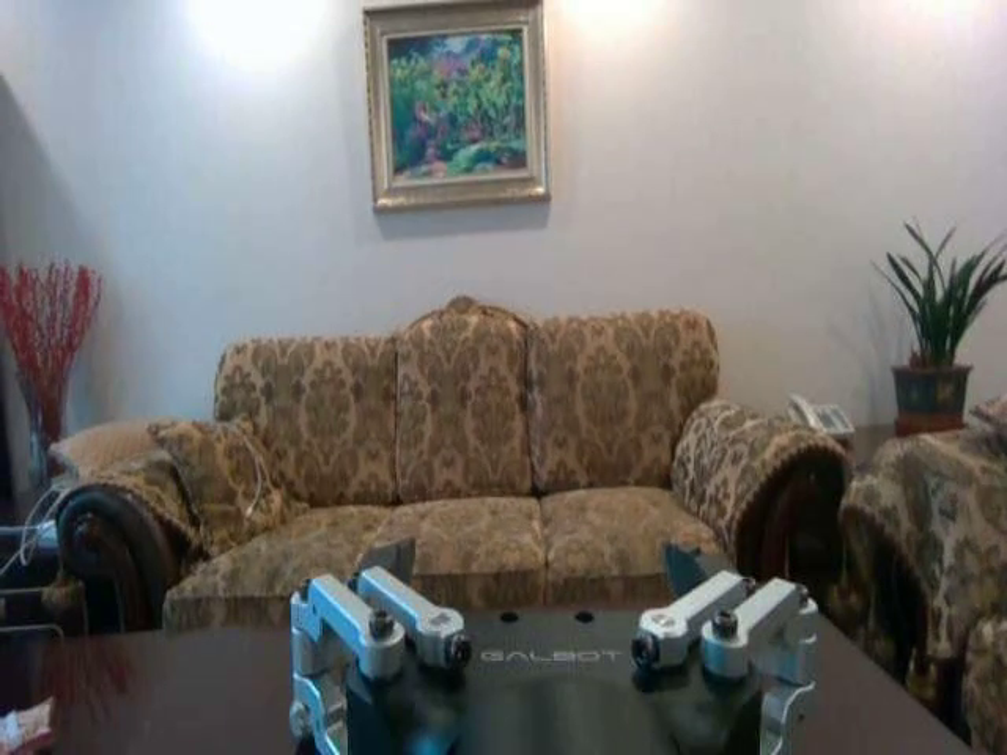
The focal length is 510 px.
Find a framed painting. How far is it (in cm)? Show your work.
Position in the image: (457, 69)
Opposite edges: (370, 108), (544, 99)
Span in the image = √((544 - 370)² + (108 - 99)²) = 174 px
True span ≈ 76.6 cm
Distance = focal length × true span / span in the image = 510 × 76.6 / 174 = 224.5 cm
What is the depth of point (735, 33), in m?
2.18
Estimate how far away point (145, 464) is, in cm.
158.9
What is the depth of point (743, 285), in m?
2.24
